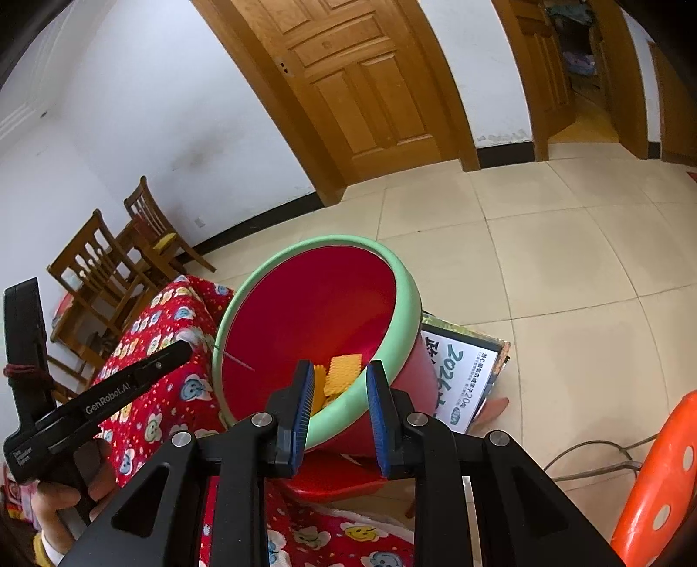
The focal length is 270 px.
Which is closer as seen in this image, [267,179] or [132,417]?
[132,417]

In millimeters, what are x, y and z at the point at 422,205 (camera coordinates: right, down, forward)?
(392, -459, 1232)

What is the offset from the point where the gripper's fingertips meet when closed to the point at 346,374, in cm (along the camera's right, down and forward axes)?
(0.6, 8.3, 28.3)

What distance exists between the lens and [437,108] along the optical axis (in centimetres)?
118.3

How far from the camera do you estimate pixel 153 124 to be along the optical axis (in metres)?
1.27

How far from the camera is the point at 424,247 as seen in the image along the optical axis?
3.403 ft

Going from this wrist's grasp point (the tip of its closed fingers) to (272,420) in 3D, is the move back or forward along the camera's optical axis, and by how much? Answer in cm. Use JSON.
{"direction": "back", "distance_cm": 5.2}

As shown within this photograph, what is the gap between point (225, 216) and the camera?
6.225ft

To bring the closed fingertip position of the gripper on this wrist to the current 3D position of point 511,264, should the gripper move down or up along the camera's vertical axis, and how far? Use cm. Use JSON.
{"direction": "up", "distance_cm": 15.5}

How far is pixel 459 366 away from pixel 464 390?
4.3cm

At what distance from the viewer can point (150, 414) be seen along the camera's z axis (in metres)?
0.22

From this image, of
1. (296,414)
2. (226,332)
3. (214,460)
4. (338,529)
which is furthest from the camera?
(226,332)

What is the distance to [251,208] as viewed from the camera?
180.6 cm

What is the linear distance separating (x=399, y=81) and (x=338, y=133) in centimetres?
51.1

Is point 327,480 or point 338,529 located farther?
point 327,480

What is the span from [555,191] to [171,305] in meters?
1.45

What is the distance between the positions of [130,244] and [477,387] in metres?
1.68

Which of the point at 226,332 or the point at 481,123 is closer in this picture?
the point at 226,332

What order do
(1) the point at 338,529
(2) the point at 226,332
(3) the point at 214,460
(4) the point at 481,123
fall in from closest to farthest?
(3) the point at 214,460 < (1) the point at 338,529 < (2) the point at 226,332 < (4) the point at 481,123

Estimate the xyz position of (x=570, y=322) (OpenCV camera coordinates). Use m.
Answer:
(0.653, 0.068, 0.563)

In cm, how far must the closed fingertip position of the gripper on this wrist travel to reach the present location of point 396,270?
12.5

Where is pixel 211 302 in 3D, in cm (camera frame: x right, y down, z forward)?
(-26.9, 0.9, 50.9)

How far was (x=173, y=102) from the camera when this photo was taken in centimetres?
114.3

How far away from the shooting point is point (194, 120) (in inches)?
49.69

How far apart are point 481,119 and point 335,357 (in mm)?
1351

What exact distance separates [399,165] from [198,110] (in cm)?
134.6

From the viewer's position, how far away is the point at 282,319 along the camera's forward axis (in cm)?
37.6
